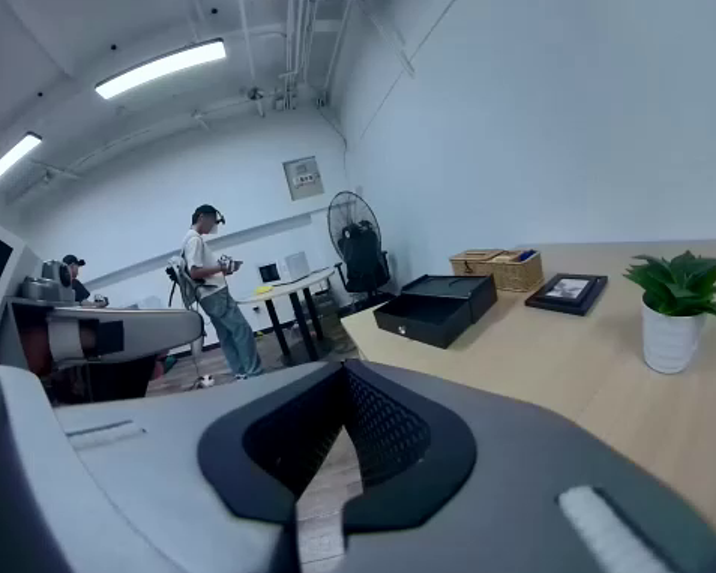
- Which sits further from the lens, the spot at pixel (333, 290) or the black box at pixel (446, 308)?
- I'd go with the spot at pixel (333, 290).
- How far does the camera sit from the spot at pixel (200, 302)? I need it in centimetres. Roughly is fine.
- I'd say 163 centimetres.
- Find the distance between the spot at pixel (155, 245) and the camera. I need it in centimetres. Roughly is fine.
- Its depth is about 237 centimetres.
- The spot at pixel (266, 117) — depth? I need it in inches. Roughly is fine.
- Estimated at 96 inches.
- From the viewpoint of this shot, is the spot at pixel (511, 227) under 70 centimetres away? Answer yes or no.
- no
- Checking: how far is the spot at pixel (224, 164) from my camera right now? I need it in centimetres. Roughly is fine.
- Depth: 242 centimetres.
